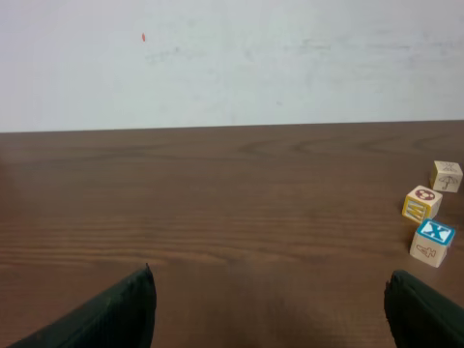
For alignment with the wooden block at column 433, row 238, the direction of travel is right.
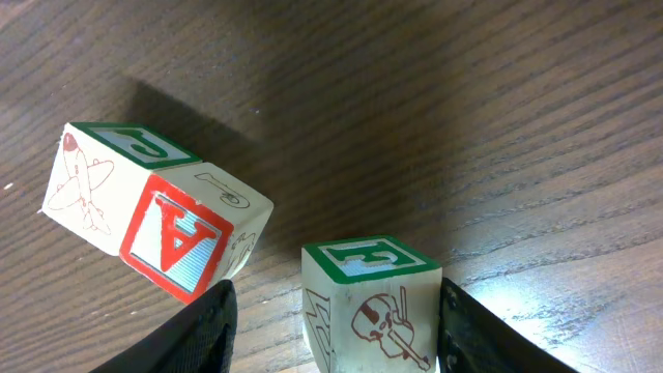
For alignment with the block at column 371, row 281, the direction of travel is right.
